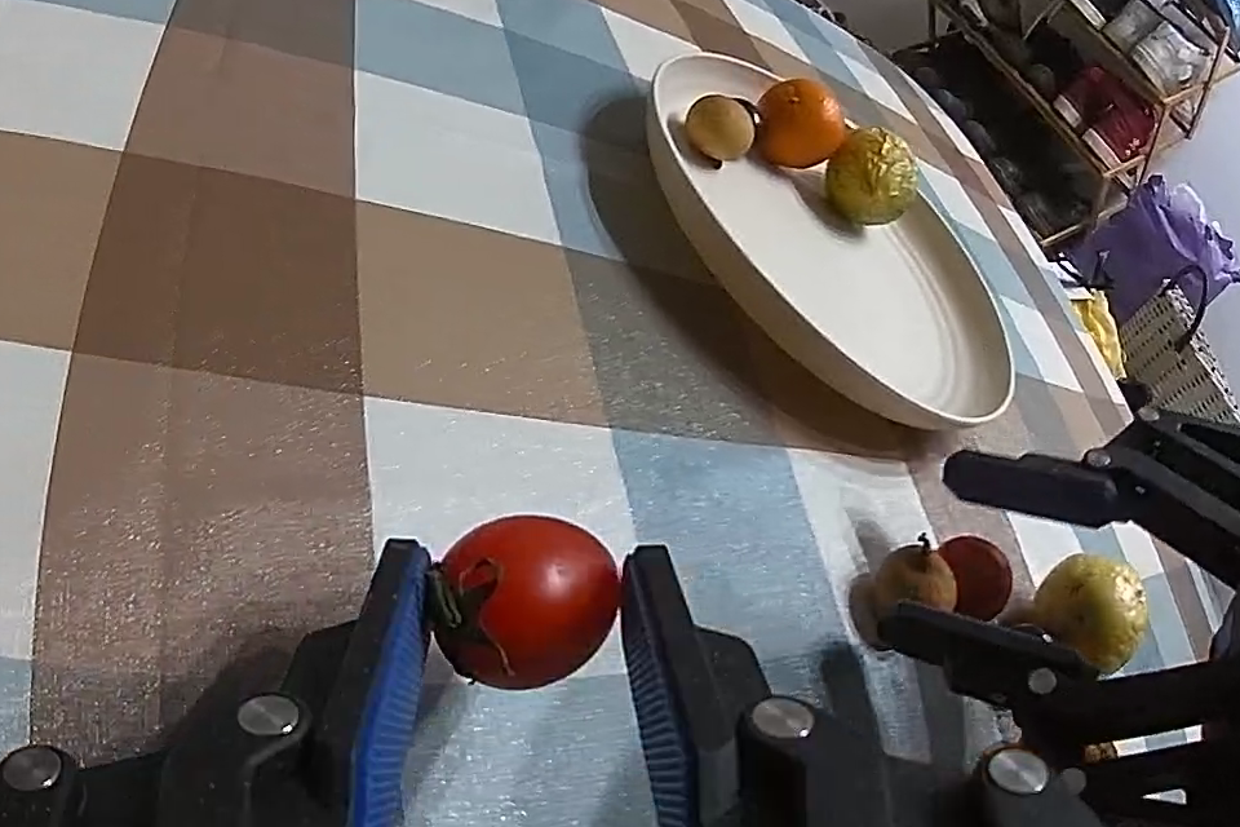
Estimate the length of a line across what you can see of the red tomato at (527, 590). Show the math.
True size ≈ 2.6 cm
Opposite edges: (527, 516), (527, 688)
Apparent size = 688 − 516 = 172 px
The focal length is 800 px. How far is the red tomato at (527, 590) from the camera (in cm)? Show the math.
Depth = focal length × true size / apparent size = 800 × 2.6 / 172 = 12.1 cm
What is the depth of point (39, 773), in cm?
6.3
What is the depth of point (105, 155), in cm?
17.9
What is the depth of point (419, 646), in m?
0.106
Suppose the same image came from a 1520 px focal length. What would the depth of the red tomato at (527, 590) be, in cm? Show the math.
Depth = focal length × true size / apparent size = 1520 × 2.6 / 172 = 23.0 cm
